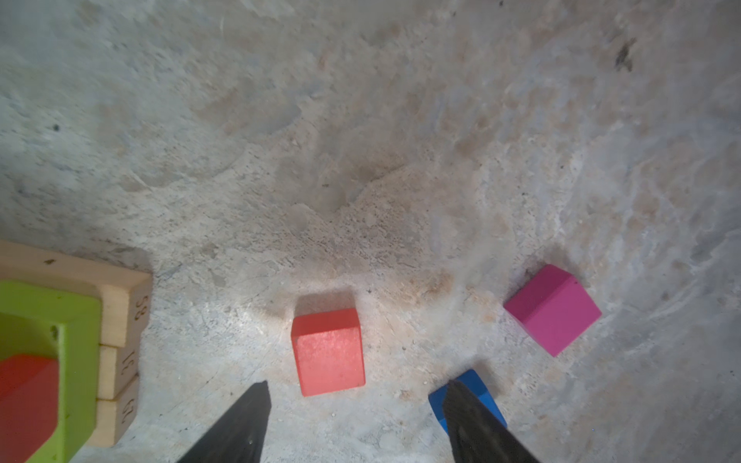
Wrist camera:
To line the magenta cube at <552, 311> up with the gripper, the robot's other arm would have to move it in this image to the left.
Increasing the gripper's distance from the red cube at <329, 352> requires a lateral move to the right.
